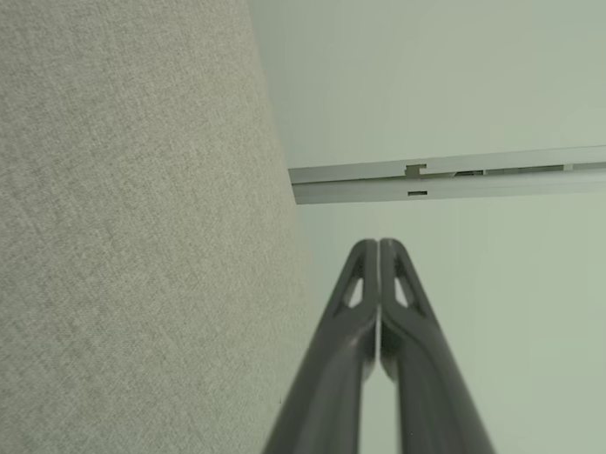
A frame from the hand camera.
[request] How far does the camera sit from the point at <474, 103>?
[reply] 62.3 cm
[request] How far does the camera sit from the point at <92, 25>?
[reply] 20.3 cm
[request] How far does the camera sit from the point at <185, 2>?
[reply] 27.4 cm
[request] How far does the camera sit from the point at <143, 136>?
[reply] 23.1 cm
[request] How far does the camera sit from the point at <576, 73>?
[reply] 57.4 cm
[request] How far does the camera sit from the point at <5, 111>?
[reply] 16.4 cm
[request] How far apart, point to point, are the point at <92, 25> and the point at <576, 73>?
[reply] 63.7 cm
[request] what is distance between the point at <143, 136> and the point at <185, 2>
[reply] 10.4 cm
